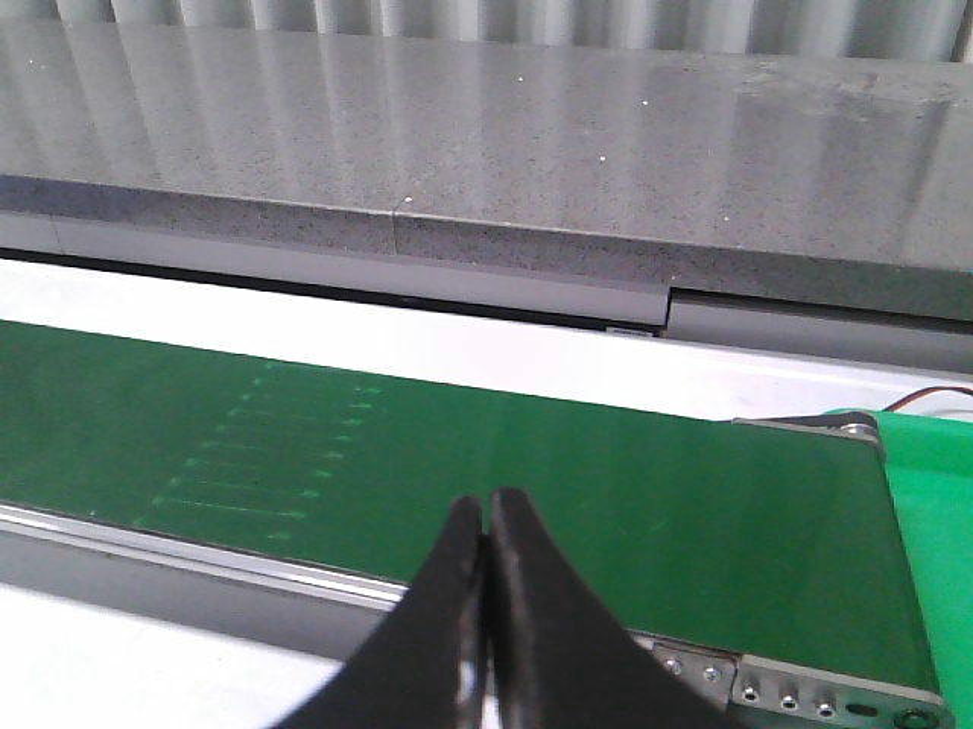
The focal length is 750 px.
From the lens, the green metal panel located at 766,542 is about 14 in away.
